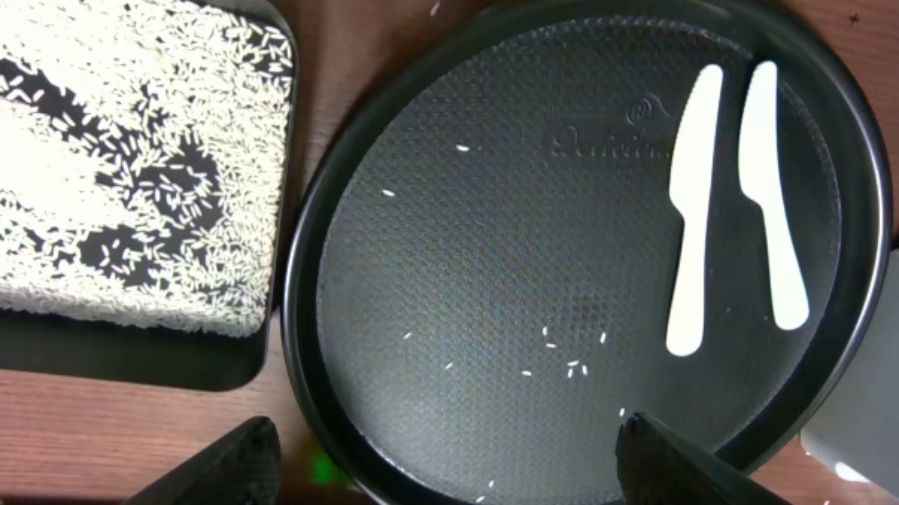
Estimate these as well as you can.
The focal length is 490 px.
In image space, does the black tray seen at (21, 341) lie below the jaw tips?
No

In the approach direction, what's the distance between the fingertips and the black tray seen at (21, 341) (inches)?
5.1in

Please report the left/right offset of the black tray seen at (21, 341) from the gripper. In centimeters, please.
Left by 21.7cm

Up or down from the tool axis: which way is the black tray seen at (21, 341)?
Down

